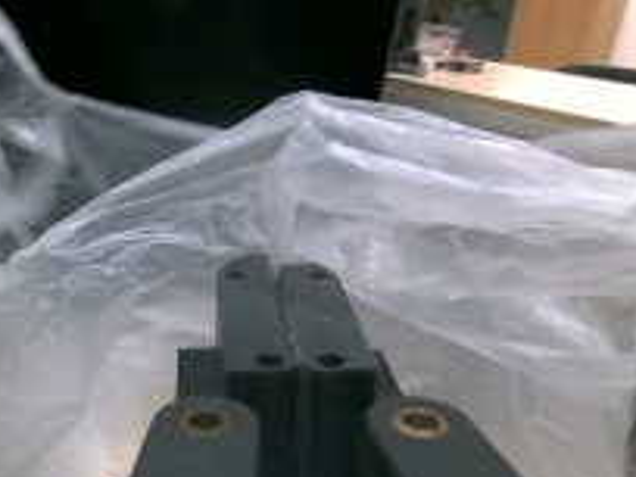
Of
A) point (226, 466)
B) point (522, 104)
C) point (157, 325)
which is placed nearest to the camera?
point (226, 466)

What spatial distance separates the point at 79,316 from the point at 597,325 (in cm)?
12.8

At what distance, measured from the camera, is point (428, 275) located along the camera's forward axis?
0.171m

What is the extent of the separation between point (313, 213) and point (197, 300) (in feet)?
0.116

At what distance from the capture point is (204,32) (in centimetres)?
147.7

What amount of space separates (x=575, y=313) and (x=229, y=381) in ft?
0.375

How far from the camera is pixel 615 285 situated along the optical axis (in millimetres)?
173

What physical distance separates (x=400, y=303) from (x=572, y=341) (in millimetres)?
41

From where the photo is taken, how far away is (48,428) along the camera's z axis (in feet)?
0.544

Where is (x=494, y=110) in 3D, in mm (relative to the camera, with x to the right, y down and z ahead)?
(332, -246, 1397)

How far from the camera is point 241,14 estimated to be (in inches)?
56.89

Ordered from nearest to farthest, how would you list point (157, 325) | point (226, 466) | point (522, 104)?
point (226, 466) → point (157, 325) → point (522, 104)

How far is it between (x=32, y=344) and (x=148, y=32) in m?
1.431

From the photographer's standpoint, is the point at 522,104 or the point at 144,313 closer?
the point at 144,313

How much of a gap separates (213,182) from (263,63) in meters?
1.358

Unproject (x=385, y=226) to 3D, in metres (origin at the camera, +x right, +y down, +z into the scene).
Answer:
(0.015, -0.003, 0.171)

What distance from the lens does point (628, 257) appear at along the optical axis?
0.556ft

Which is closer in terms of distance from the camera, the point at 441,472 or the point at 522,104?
the point at 441,472

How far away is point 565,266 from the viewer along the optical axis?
172mm

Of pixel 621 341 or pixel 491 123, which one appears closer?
pixel 621 341

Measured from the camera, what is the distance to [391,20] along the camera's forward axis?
1.360 metres

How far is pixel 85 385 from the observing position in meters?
0.167

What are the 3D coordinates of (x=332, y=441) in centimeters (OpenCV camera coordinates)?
(0.1, 2.5, 8.4)
